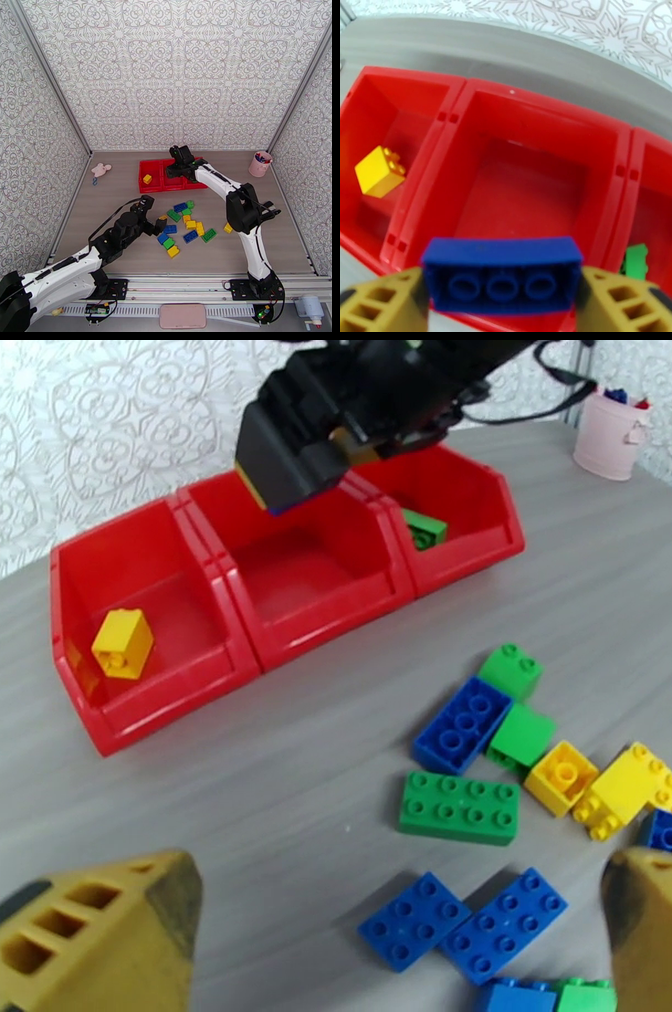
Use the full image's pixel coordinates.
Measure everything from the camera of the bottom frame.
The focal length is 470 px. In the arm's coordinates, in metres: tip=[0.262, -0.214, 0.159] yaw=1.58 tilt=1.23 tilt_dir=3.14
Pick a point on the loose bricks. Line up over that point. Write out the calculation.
Loose bricks: at (459, 807)
Where the gripper would land: (380, 953)
Error right in the image ~ 0.042 m
Error up in the image ~ 0.081 m
Image right, in the arm's axes = (cos(yaw), sin(yaw)) = (cos(1.58), sin(1.58)) = (-0.009, 1.000)
Image up, in the arm's axes = (-sin(yaw), cos(yaw)) = (-1.000, -0.009)
Move = error right * image right + error up * image up = 0.042 * (-0.009, 1.000) + 0.081 * (-1.000, -0.009) = (-0.081, 0.041) m
New position = tip + move = (0.262, -0.214) + (-0.081, 0.041) = (0.181, -0.173) m
Distance to move = sqrt((-0.081)**2 + 0.041**2) = 0.091 m
Already lined up (within 0.02 m)? 0.091 >= 0.02, so no
